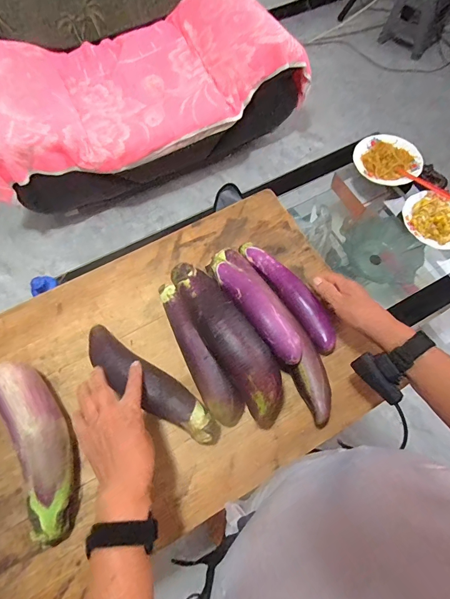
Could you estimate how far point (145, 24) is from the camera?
4.742 ft

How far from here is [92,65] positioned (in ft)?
4.545

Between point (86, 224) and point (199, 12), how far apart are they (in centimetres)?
101.2

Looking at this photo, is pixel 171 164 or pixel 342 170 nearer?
pixel 342 170

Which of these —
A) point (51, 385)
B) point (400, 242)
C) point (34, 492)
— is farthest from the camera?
point (400, 242)

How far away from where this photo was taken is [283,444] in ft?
1.655

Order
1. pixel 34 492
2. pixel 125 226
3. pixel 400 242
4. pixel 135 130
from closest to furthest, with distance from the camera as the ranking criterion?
pixel 34 492 → pixel 400 242 → pixel 135 130 → pixel 125 226

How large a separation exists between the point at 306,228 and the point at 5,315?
84.9 cm

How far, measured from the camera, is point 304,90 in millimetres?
1470

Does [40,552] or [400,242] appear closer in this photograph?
[40,552]

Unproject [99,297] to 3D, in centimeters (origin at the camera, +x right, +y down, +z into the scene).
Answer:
(-21.3, -0.4, 61.5)

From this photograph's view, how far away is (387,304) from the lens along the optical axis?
1.109m

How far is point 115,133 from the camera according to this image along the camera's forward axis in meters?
1.266

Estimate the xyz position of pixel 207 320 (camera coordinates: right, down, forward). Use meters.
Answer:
(-0.022, 0.028, 0.475)

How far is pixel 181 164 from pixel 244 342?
131.1 cm

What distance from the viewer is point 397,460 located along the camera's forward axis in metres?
0.303

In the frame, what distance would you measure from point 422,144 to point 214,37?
106.3 cm

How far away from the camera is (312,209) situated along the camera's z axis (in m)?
1.244

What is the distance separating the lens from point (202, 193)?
5.452ft

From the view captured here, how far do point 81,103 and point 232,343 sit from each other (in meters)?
1.286

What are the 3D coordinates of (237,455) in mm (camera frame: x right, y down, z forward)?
(19, 223, 516)

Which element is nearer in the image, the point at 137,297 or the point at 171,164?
the point at 137,297

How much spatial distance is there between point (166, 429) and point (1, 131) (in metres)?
1.140
